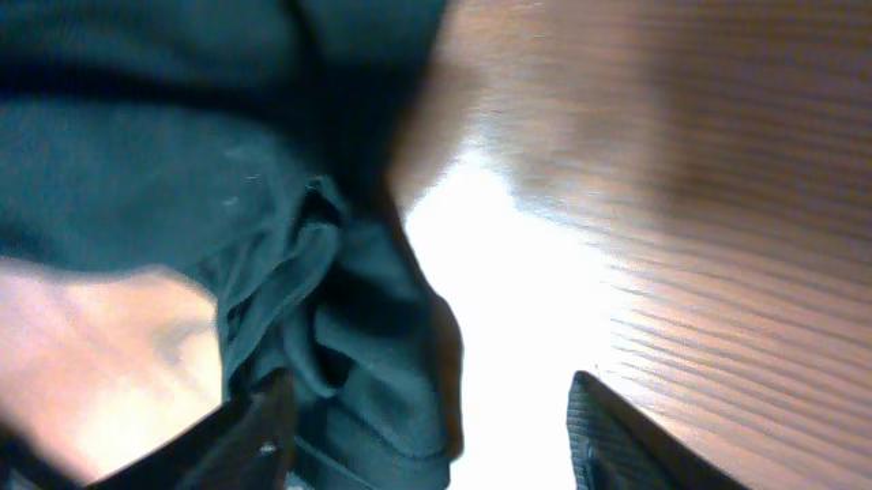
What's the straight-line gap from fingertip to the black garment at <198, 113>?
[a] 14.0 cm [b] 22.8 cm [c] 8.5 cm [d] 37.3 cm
[a]
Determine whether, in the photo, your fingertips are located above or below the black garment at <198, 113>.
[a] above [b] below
[b]
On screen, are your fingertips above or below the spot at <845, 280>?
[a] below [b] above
[a]
